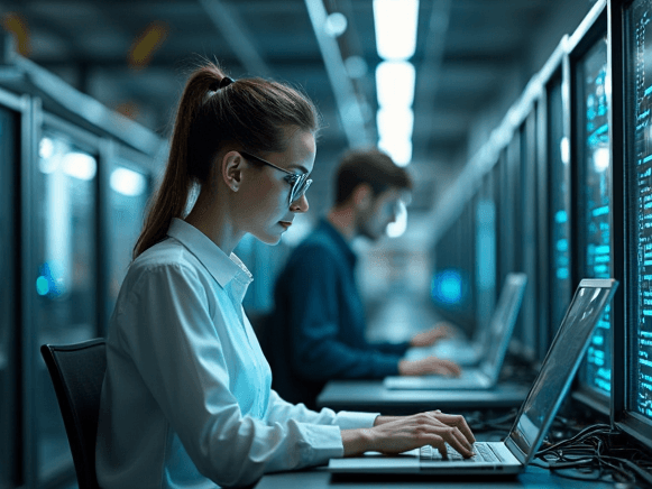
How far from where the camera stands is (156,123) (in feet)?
31.7

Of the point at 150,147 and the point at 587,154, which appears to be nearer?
the point at 587,154

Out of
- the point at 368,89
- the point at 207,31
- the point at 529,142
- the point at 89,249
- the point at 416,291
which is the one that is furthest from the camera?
the point at 416,291

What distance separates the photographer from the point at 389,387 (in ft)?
7.67

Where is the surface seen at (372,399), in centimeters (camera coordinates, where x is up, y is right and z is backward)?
(-46, 13, -207)

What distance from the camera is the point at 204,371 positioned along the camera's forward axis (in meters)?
1.14

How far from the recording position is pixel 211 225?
4.65ft

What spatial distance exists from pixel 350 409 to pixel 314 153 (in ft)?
2.92

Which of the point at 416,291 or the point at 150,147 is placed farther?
the point at 416,291

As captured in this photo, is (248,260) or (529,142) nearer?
(529,142)

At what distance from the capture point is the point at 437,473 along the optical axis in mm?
1176

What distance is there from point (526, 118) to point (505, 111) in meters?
4.26

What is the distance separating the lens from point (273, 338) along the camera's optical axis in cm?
246

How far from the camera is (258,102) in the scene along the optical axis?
1.39m

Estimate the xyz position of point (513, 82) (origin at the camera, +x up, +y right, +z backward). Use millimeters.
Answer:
(1586, 1833, -6899)

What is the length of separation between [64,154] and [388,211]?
6.63ft

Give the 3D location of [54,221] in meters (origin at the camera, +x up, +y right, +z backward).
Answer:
(0.13, -1.51, -3.92)

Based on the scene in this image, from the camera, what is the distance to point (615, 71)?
1.56 m

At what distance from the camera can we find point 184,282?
1206 mm

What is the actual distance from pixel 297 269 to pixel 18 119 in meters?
1.51

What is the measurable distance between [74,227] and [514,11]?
151 inches

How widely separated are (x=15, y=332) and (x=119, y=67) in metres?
4.75

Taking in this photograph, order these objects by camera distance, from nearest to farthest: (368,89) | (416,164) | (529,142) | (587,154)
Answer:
(587,154) → (529,142) → (368,89) → (416,164)
